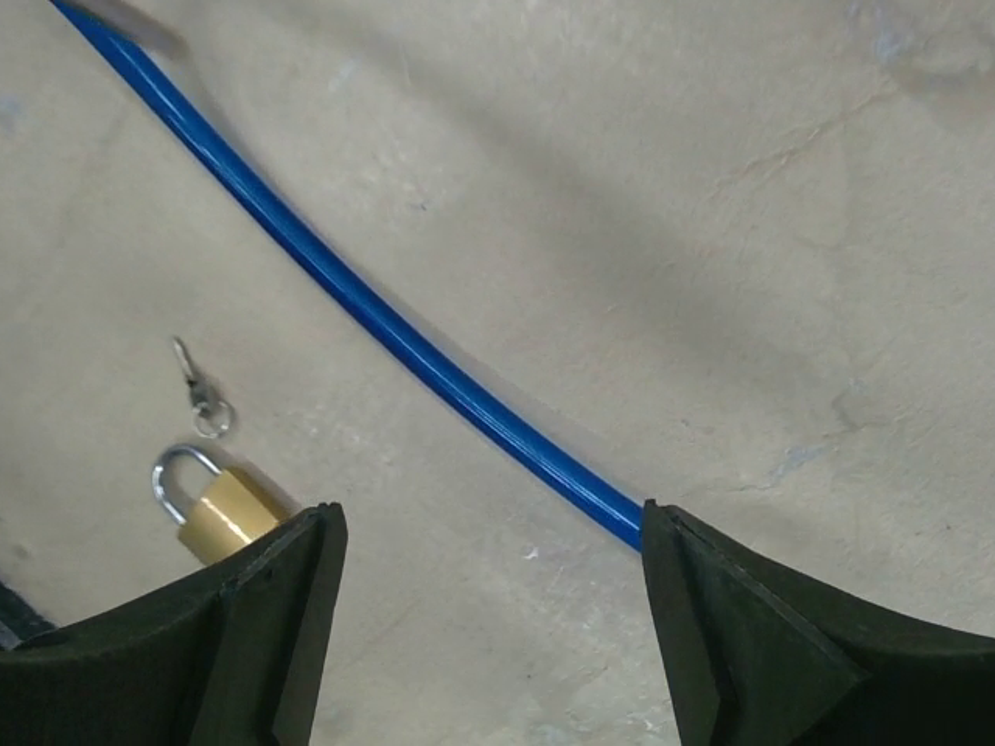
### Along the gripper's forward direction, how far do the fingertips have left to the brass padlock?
roughly 2.2 inches

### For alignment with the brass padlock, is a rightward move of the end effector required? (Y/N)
N

